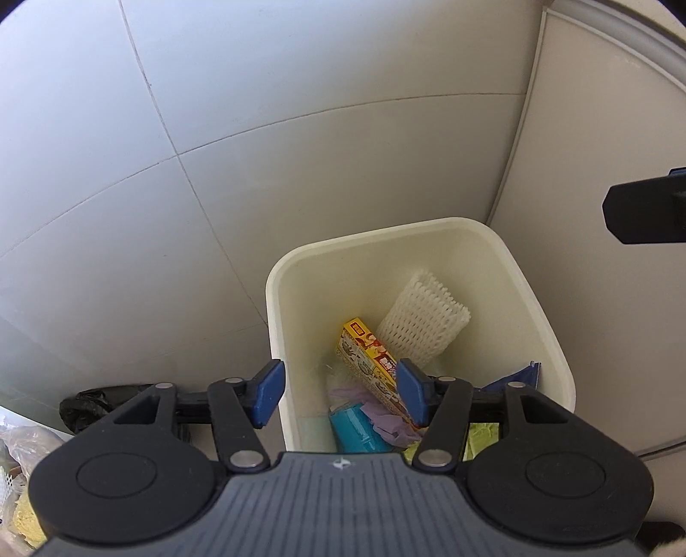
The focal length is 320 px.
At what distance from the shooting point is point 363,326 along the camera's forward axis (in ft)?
1.208

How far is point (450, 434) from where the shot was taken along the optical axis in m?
0.065

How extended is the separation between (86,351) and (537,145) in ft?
2.116

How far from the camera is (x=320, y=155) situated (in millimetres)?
255

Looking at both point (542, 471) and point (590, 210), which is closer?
point (542, 471)

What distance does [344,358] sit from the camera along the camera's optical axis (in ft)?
1.356

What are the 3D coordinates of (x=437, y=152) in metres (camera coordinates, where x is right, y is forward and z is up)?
(0.094, 0.291, 0.135)

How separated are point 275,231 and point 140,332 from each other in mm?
238

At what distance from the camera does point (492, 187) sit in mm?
358

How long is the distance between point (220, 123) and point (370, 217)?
18.8 cm

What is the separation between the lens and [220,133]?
0.677ft

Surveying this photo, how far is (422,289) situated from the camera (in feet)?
1.052

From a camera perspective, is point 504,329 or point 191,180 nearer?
point 191,180

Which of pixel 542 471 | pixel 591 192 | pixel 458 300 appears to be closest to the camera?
pixel 542 471

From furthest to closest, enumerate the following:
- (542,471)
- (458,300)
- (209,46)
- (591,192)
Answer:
(458,300) > (591,192) > (209,46) > (542,471)

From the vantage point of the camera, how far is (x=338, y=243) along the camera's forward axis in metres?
0.279

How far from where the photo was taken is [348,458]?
58 millimetres

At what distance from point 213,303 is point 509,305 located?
326 mm

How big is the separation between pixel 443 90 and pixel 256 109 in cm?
16.4

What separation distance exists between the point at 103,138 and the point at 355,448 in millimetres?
417

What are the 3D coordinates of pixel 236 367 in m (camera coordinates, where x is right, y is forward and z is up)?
(-0.186, 0.500, -0.141)

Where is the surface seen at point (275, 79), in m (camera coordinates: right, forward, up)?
(-0.051, 0.187, 0.149)

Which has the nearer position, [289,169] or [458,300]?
[289,169]
